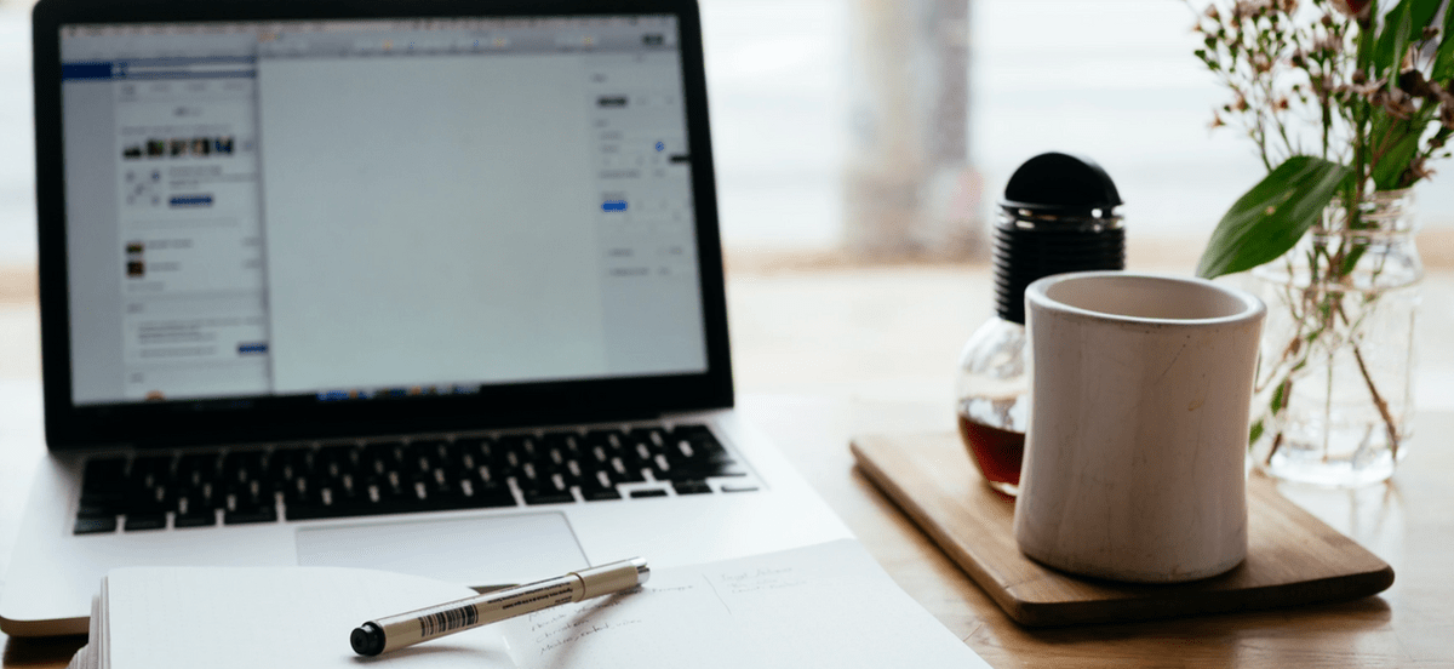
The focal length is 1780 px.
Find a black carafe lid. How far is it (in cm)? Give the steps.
Location: (1054, 226)
Endpoints: (996, 310), (1098, 165)
Apparent size = √((1098 - 996)² + (310 - 165)²) = 177 px
Real size ≈ 7.0 cm
Depth = focal length · real size / apparent size = 1780 · 7.0 / 177 = 70.4 cm
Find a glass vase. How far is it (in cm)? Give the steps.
Location: (1338, 348)
Endpoints: (1315, 481), (1367, 196)
Apparent size = √((1367 - 1315)² + (481 - 196)²) = 290 px
Real size ≈ 12.1 cm
Depth = focal length · real size / apparent size = 1780 · 12.1 / 290 = 74.3 cm
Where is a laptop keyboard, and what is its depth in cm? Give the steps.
Location: (400, 478)
Endpoints: (80, 501), (732, 459)
Apparent size = √((732 - 80)² + (501 - 459)²) = 653 px
Real size ≈ 27.0 cm
Depth = focal length · real size / apparent size = 1780 · 27.0 / 653 = 73.6 cm
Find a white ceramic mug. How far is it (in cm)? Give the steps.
Location: (1137, 427)
Endpoints: (1128, 577), (1146, 275)
Apparent size = √((1146 - 1128)² + (577 - 275)²) = 303 px
Real size ≈ 10.7 cm
Depth = focal length · real size / apparent size = 1780 · 10.7 / 303 = 62.9 cm
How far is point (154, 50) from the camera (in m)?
0.789
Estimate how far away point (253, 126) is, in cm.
79.4
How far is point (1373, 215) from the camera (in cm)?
71.6
